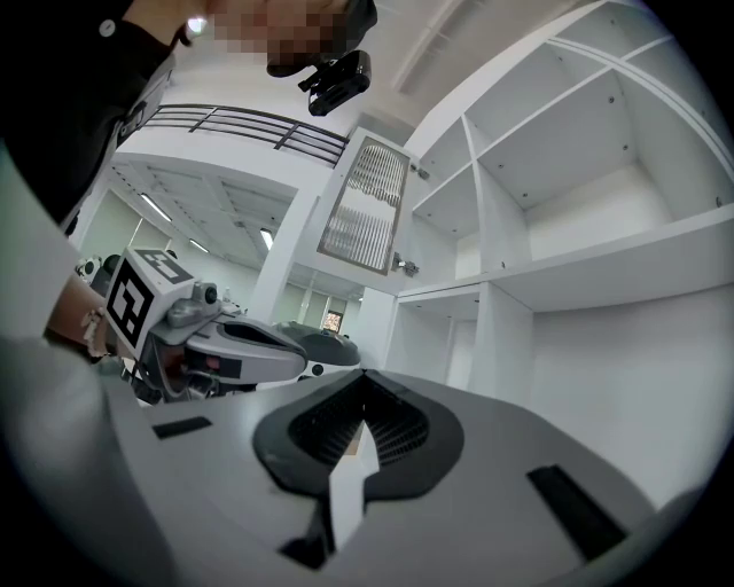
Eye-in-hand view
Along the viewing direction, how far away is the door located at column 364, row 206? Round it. 51 cm.
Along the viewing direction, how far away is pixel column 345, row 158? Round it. 52 cm.
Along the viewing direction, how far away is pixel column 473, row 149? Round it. 33 cm.
